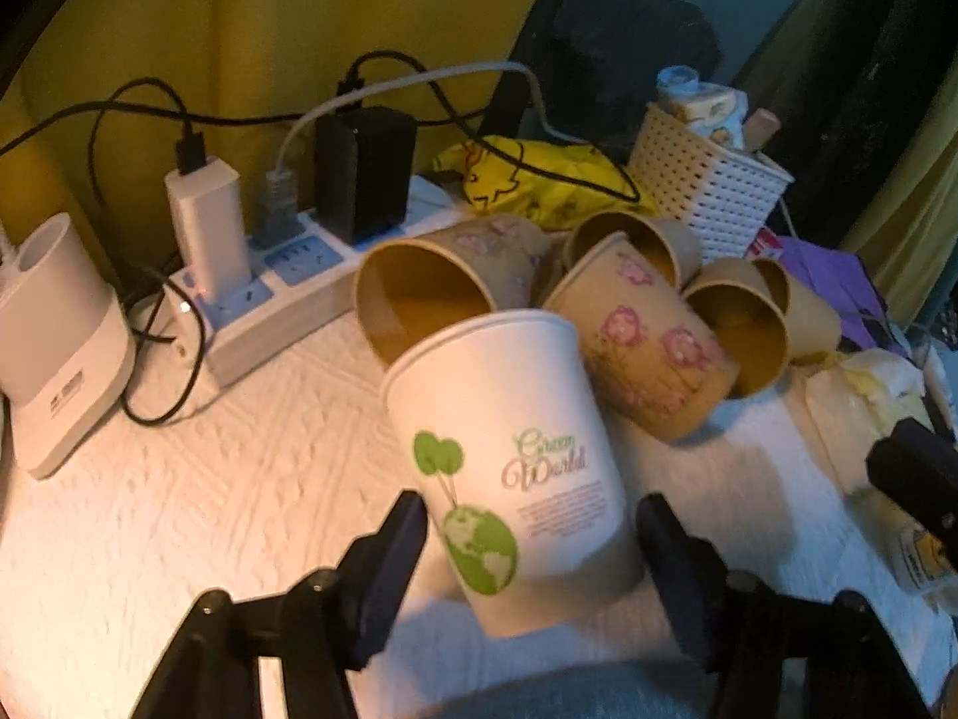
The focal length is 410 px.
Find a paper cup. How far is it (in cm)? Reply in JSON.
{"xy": [496, 420], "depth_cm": 10.4}
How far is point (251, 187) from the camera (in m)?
0.150
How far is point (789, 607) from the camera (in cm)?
6.5
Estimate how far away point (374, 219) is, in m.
0.184
